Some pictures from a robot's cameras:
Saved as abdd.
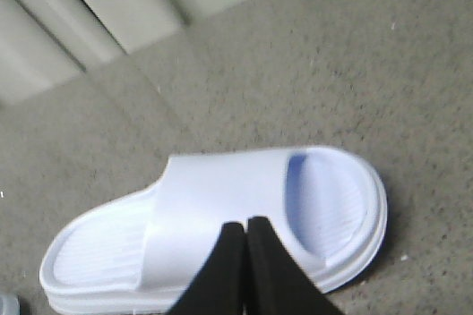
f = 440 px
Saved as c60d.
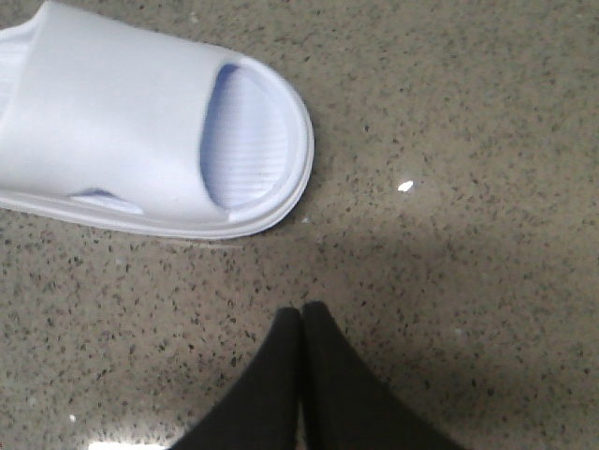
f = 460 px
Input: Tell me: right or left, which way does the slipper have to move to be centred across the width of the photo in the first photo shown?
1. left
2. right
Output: 2. right
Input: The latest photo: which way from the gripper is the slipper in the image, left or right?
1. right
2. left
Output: 2. left
